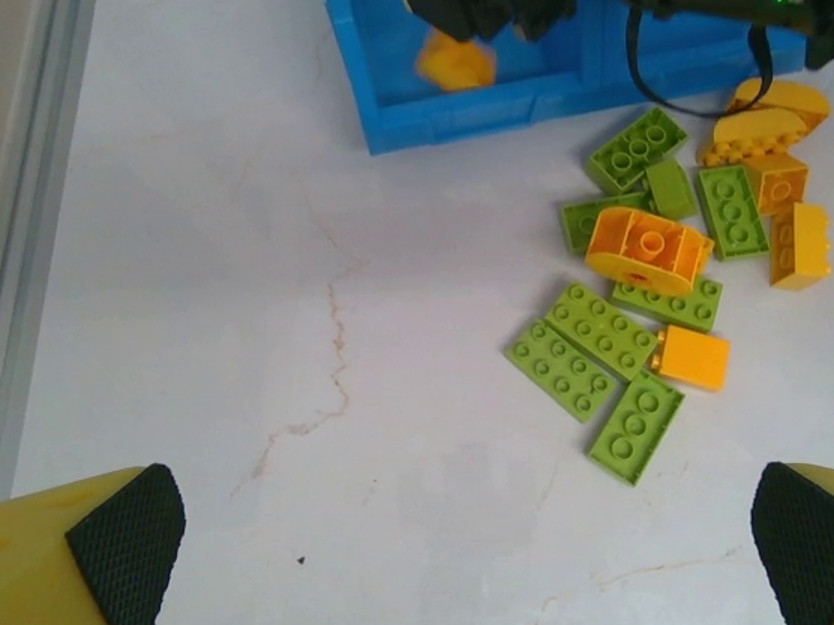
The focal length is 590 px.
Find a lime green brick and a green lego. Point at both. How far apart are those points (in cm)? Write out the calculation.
Lime green brick: pixel (615, 167), depth ≈ 39.0 cm
Green lego: pixel (629, 439), depth ≈ 34.6 cm
Offset in the image plane ≈ 16.9 cm
Depth offset = 39.0 − 34.6 = 4.4 cm
Distance = √(offset in the image plane² + depth offset²) = √(16.9² + 4.4²) = 17.5 cm
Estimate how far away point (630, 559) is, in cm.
33.9
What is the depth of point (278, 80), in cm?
43.9
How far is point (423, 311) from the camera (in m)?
0.384
